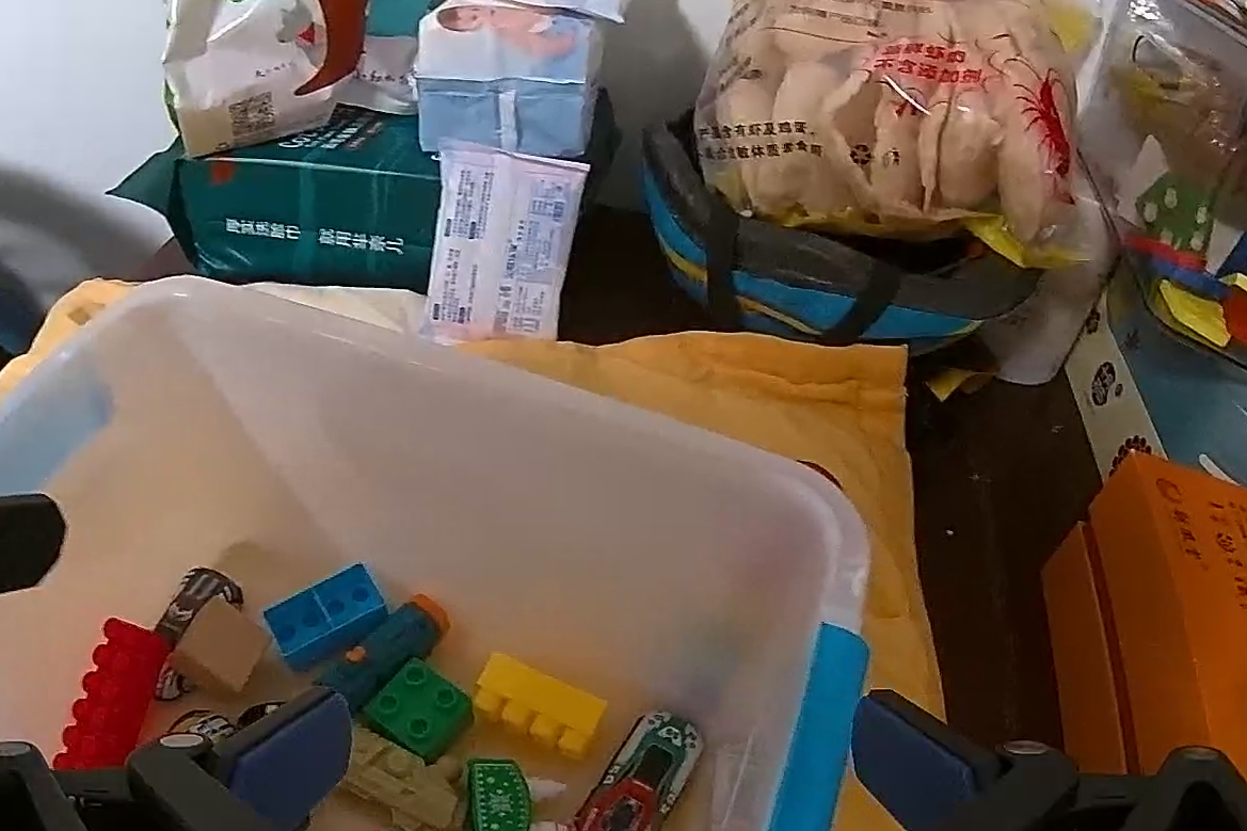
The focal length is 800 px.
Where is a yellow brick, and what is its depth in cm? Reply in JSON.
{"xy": [539, 706], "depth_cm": 28.7}
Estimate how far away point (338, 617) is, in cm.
30.7
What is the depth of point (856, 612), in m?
0.19
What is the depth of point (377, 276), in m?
0.47
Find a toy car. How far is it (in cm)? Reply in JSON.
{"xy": [640, 786], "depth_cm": 27.5}
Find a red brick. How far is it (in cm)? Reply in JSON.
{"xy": [107, 690], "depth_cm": 26.3}
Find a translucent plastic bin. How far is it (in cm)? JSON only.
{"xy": [443, 370], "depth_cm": 23.3}
